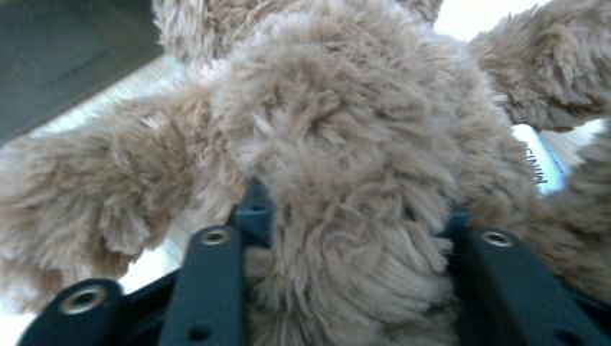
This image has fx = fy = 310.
1. Which is farther away in this picture, the spot at pixel 32,55 or the spot at pixel 375,303?
spot at pixel 32,55
2. Distance of the spot at pixel 337,294 from the lens (m)? Digits only.
0.064
3. Work out how far the spot at pixel 337,287 is from the camera's viewpoint. (Unit: m) Digits only.
0.065
4. Depth-wise, the spot at pixel 16,126 or the spot at pixel 124,48: which comes first?
spot at pixel 16,126
5. At what distance from the camera does the spot at pixel 411,274 appear (m)? Digits only.
0.066
6. What's the 3D distance the spot at pixel 411,274 to the spot at pixel 32,55 (m)? Digits only.
0.268
